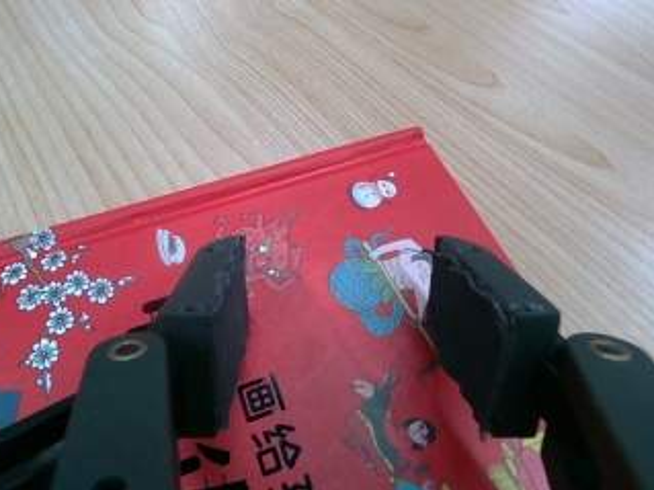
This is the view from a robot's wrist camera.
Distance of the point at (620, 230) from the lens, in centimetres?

14.3 centimetres.

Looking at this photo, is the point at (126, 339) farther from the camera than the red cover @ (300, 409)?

Nope.

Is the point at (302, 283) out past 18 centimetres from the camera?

Nope.

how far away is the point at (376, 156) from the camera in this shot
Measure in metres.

0.139 metres.

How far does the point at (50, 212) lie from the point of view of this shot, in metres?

0.135 metres.

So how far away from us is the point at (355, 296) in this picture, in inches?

4.5 inches.

